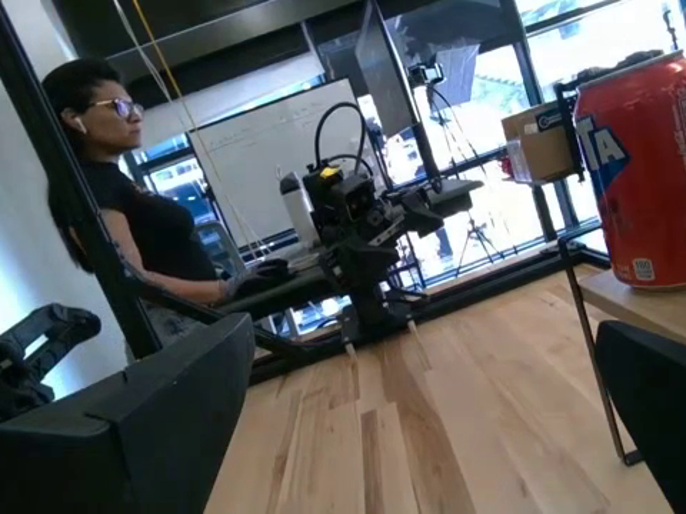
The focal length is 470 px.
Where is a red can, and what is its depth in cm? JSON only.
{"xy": [642, 134], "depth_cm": 23.5}
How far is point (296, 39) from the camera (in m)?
3.836
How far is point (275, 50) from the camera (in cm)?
384.1
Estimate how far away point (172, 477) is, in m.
0.074
